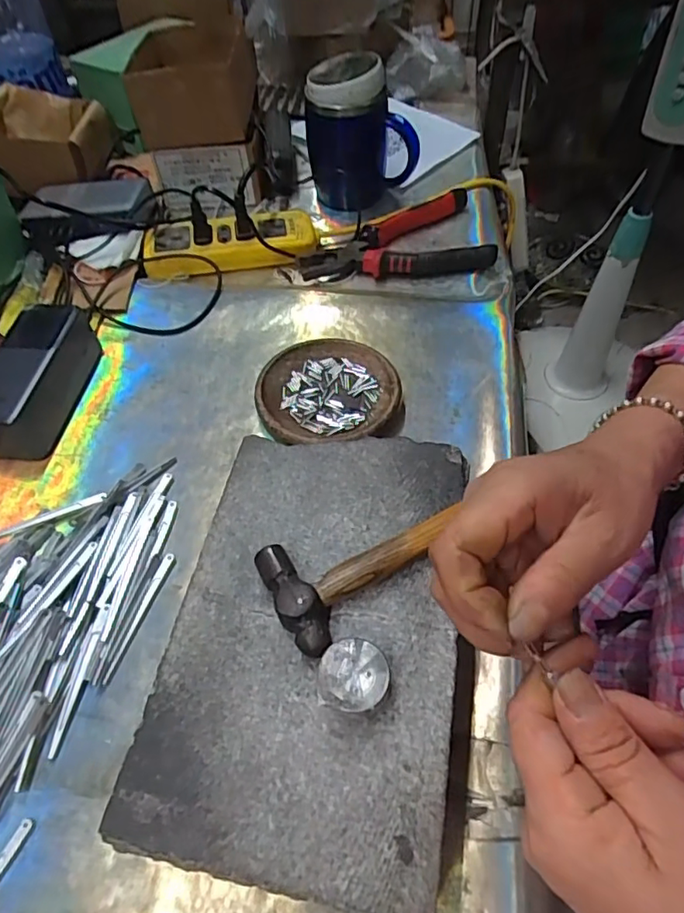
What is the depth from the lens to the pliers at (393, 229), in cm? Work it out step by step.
Opposite edges: (299, 273), (467, 204)
Actual size across the line of sight ≈ 19.0 cm
Size in the image = √((467 - 299)² + (273 - 204)²) = 182 px
Focal length ≈ 570 px
Distance from the camera = focal length × actual size / size in the image = 570 × 19.0 / 182 = 59.5 cm
